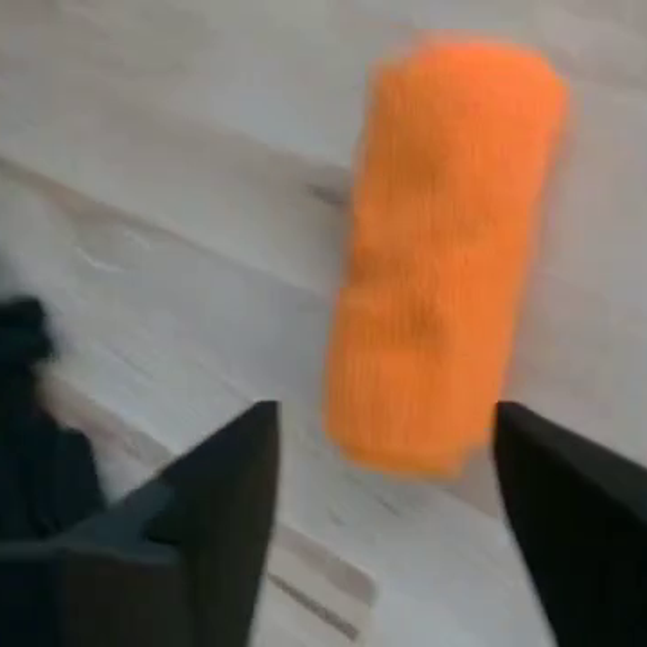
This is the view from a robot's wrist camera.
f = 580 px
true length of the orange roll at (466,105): 108 mm
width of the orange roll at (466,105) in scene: 46 mm
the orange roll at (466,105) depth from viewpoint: 134 mm
